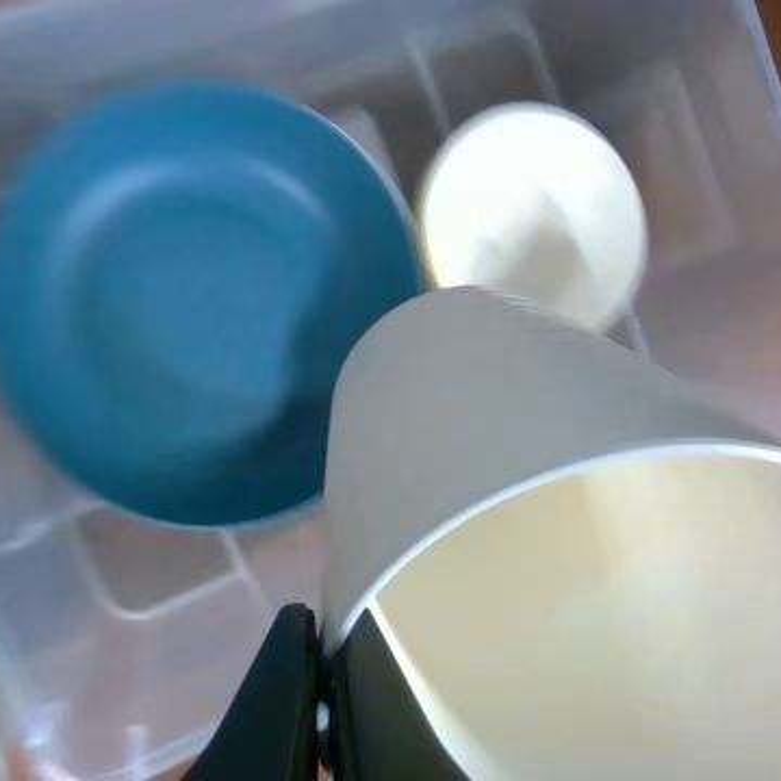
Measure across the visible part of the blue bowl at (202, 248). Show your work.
Actual span ≈ 19.8 cm
Edge pixels: (90, 486), (288, 102)
Span in pixels = √((288 - 90)² + (486 - 102)²) = 432 px
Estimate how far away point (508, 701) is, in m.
0.138
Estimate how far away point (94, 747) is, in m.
0.267
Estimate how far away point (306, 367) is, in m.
0.375
